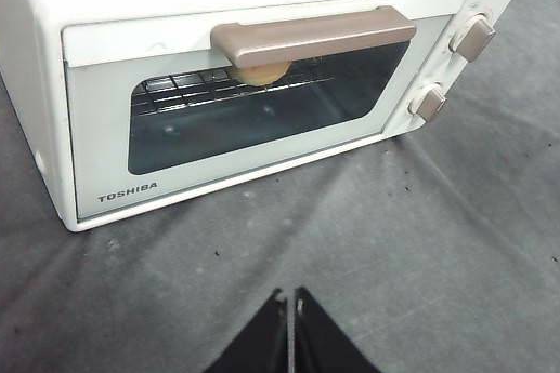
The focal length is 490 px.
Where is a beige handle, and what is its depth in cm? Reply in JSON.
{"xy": [248, 44], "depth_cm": 26.3}
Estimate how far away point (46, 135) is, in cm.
28.8
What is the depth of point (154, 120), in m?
0.407
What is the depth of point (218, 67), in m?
0.293
